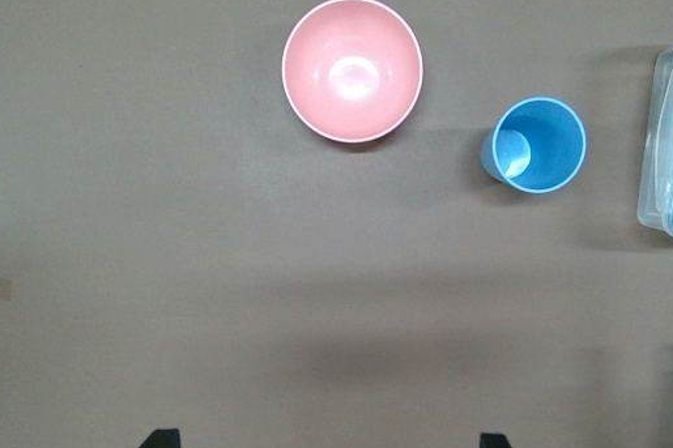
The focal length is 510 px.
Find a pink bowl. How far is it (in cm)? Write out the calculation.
Pixel: (352, 54)
Edges: (301, 19), (401, 119)
Size in the image = √((401 − 301)² + (119 − 19)²) = 141 px
True size ≈ 13.4 cm
Distance = focal length × true size / size in the image = 510 × 13.4 / 141 = 48.5 cm
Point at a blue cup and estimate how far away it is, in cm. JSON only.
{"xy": [535, 149], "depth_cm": 53.3}
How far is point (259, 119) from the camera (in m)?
0.541
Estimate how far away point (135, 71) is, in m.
0.532
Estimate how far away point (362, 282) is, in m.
0.564
